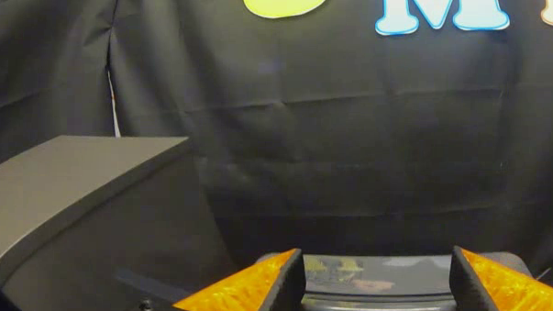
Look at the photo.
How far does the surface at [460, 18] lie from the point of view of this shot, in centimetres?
57.2
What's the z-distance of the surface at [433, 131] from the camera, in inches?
27.5
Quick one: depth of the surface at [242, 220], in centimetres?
100.2
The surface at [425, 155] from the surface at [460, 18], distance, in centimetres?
43.5
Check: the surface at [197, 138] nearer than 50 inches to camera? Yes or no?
yes
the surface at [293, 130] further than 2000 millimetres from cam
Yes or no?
no
